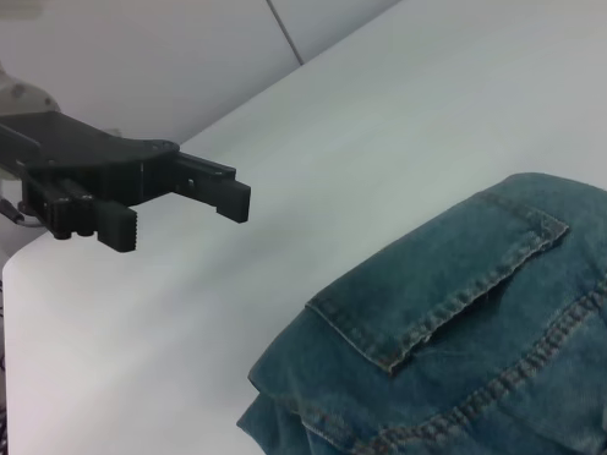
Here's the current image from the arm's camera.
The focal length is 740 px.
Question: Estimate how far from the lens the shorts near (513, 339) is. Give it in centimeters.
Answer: Around 37.7 centimeters

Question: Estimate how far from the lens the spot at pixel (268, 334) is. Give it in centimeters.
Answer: Around 49.3 centimeters

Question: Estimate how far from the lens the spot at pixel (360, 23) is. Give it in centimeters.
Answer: Around 86.0 centimeters

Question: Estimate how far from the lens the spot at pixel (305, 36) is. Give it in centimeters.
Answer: Around 84.3 centimeters

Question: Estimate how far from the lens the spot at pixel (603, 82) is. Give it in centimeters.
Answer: Around 53.1 centimeters

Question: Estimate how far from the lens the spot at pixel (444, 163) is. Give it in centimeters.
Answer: Around 55.1 centimeters

